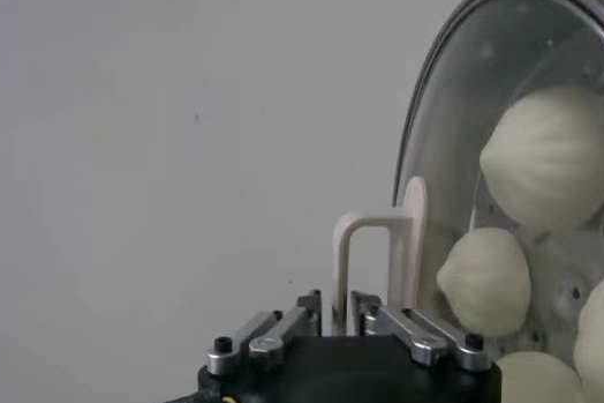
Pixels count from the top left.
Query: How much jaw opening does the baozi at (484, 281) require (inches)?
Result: The baozi at (484, 281): about 2.3 inches.
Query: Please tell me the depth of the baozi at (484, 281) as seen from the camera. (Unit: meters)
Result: It's about 0.247 meters away.
